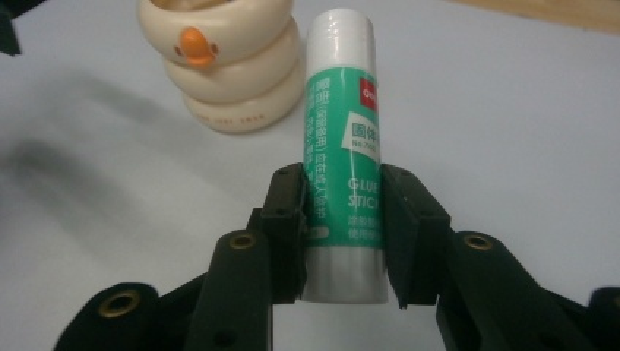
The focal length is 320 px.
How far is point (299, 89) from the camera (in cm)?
25.1
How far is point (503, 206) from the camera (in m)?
0.200
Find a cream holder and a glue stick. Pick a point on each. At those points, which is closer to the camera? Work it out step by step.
Cream holder: pixel (224, 41), depth ≈ 18.4 cm
Glue stick: pixel (345, 266), depth ≈ 7.4 cm
Depths: 7.4 < 18.4
Closer to the camera: glue stick
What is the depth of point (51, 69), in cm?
33.8
